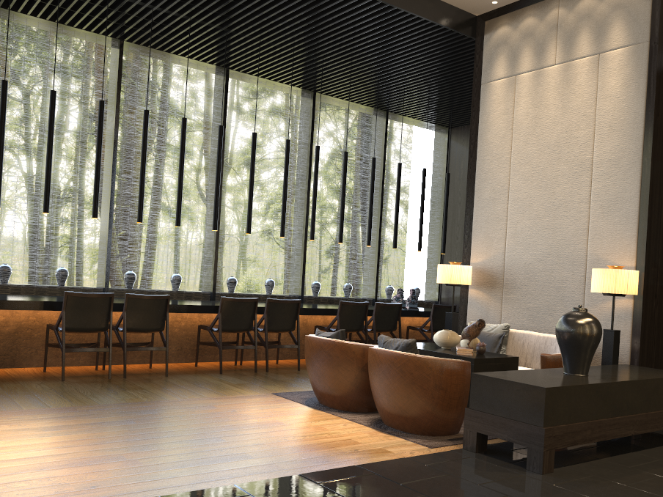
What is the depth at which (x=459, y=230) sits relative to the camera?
1152 cm

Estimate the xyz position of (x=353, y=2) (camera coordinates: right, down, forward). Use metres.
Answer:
(0.23, -2.56, 6.89)

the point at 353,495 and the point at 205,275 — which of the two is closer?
the point at 353,495

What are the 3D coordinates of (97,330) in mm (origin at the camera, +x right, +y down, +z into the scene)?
(-2260, 799, 6235)

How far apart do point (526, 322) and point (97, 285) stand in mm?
5196

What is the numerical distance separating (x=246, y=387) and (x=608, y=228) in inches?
146

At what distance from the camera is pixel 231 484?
3.31 metres

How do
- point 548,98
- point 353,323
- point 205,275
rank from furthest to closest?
1. point 205,275
2. point 353,323
3. point 548,98

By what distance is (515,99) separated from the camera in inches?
277

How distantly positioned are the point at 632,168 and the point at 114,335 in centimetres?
546

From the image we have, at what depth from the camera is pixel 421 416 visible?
15.0 ft

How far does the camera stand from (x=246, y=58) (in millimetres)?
8708

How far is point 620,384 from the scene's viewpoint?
4.35 m

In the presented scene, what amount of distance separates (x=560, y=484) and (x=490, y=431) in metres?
0.59

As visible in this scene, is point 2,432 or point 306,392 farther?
point 306,392

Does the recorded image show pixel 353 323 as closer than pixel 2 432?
No

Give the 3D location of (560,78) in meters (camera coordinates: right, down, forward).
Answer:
(2.30, -1.70, 6.60)

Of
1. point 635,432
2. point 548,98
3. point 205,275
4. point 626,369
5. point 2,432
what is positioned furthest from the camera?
point 205,275

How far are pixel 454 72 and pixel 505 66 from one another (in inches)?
65.8

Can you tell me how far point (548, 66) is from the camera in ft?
22.1

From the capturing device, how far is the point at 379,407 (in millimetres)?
4825

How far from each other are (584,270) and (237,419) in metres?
3.59

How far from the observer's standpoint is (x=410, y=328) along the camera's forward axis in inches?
361
